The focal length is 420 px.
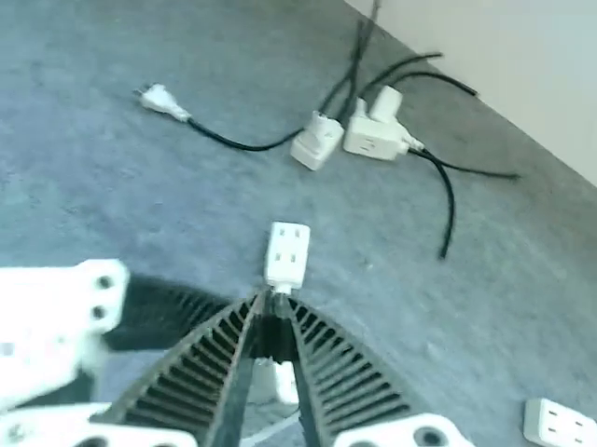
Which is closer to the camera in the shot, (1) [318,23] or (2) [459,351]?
(2) [459,351]

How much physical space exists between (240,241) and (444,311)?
0.182m

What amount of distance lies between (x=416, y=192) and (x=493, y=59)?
17.2cm

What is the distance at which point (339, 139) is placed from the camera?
0.398 metres

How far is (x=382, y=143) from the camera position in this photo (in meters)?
0.398

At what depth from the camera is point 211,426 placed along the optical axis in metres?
0.078

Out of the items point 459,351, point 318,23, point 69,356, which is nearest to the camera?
point 69,356

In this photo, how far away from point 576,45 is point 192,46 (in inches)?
14.46

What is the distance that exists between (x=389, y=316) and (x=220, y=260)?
0.473 ft

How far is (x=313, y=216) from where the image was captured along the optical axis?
37.1 cm

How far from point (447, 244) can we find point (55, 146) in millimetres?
348

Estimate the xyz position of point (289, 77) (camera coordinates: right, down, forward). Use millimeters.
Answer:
(-21, -153, 441)

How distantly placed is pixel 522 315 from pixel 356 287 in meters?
0.155

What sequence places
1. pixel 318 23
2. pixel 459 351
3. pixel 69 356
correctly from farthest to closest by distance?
pixel 318 23 > pixel 459 351 > pixel 69 356

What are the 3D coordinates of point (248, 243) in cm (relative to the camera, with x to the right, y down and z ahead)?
(-5.0, 1.6, 34.6)

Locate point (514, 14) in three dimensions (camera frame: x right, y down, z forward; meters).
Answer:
(0.196, -0.201, 0.404)

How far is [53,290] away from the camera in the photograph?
0.133 meters

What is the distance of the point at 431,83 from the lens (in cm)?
48.9

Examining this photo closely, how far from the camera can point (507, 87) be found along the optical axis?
0.454m

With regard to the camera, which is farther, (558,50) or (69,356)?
(558,50)

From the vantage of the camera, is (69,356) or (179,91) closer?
(69,356)

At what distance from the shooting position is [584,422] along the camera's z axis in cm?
32.1

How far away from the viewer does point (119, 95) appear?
0.382 m
